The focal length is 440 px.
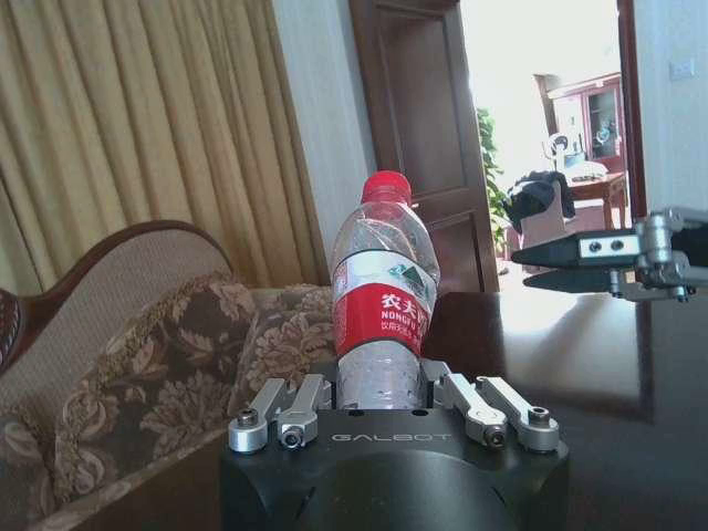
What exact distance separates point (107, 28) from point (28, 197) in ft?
2.991

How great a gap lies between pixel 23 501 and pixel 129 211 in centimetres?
136.6

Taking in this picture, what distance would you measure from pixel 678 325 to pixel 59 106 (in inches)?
91.03

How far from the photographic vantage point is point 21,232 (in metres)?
1.744

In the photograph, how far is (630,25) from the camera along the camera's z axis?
1845mm

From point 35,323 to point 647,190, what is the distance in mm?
2441

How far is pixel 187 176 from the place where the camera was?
234.1 centimetres

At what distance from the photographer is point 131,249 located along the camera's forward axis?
5.077 feet

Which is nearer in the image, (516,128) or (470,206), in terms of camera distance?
(470,206)

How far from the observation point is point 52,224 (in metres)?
1.858

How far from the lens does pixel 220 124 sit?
2.481 metres

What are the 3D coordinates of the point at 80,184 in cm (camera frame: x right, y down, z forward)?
(-124.3, -39.1, 195.1)

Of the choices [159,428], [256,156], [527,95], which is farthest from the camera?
[527,95]

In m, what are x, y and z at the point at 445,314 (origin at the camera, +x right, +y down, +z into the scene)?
(0.159, 0.078, 0.775)

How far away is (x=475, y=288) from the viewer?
254.9cm

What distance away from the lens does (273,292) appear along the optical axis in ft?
5.560

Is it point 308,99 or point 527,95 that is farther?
point 527,95
